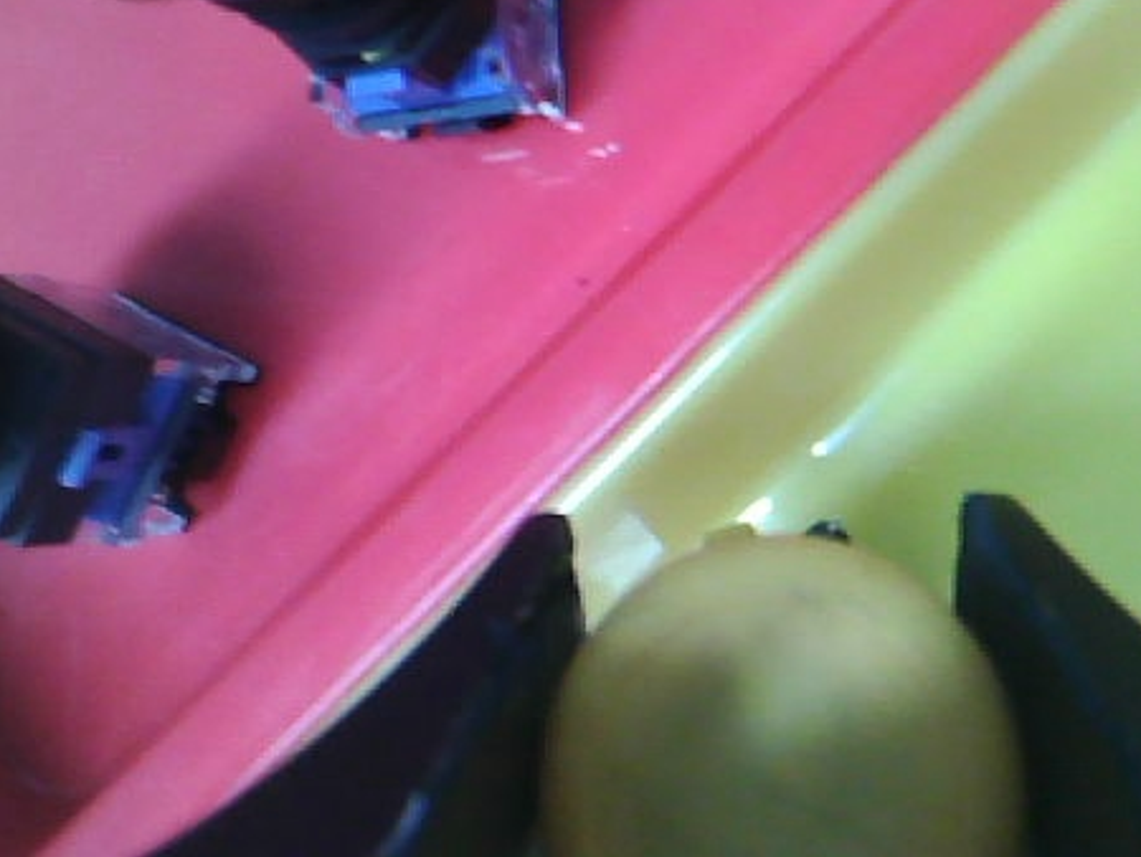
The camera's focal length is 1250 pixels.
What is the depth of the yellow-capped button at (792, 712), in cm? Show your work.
Real span ~ 3.3 cm
Opposite edges: (554, 712), (1007, 712)
Apparent span = 1007 - 554 = 453 px
Depth = focal length * real span / apparent span = 1250 * 3.3 / 453 = 9.1 cm
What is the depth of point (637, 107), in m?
0.195
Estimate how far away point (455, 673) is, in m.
0.085
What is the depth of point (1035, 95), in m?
0.161
